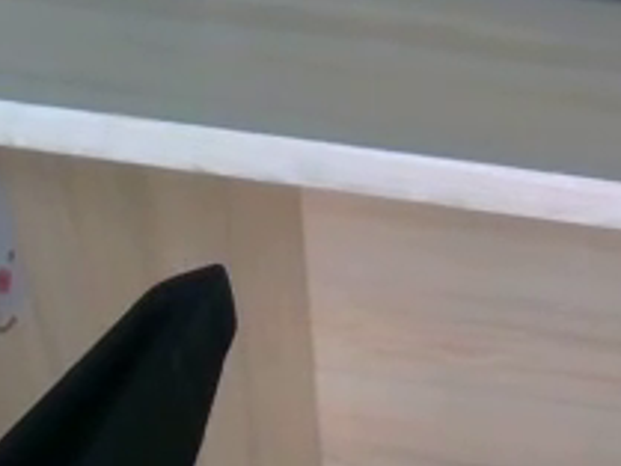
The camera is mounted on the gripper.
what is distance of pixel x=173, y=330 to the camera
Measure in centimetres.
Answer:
11.7 cm
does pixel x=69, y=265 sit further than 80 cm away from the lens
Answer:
No
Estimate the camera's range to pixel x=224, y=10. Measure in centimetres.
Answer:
46.3 cm
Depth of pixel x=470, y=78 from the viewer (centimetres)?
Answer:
39.3 cm
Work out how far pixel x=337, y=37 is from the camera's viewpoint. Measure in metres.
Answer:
0.433 m
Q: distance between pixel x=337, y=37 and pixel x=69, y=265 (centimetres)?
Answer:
23.8 cm
